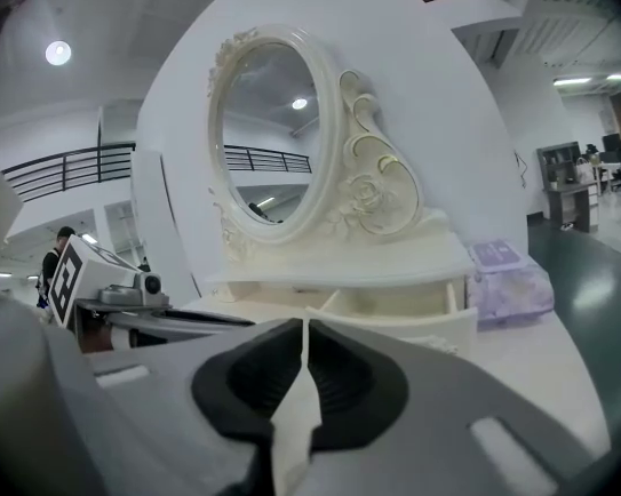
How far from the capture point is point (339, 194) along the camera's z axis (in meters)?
0.331

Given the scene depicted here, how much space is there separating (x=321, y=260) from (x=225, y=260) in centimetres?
45.9

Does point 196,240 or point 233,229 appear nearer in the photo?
point 233,229

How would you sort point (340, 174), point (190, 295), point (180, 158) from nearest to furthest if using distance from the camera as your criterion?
1. point (340, 174)
2. point (180, 158)
3. point (190, 295)

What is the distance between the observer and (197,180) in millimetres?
749

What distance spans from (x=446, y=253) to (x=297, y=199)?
0.349 m

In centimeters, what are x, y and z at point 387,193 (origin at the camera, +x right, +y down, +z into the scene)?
(13.2, -9.2, 27.2)

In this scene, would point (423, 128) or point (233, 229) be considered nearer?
point (423, 128)

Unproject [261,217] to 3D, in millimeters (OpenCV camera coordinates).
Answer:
(-158, -97, 534)

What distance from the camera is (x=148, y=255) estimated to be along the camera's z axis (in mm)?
984

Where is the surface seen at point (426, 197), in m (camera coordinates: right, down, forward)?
(0.194, -0.083, 0.251)

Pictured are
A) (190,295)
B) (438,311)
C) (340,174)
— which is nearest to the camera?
(438,311)

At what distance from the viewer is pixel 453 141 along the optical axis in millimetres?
205

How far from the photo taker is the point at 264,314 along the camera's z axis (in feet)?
1.296

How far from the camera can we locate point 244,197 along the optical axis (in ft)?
1.843

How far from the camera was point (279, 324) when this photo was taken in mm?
101

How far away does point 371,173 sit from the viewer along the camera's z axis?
0.921ft

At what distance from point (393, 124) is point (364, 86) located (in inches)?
3.65

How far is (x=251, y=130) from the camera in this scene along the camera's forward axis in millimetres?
464

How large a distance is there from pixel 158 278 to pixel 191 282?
139.2 centimetres

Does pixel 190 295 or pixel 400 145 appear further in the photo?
pixel 190 295

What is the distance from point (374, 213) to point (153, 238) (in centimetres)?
147.1

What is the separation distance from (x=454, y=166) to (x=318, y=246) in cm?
31.3
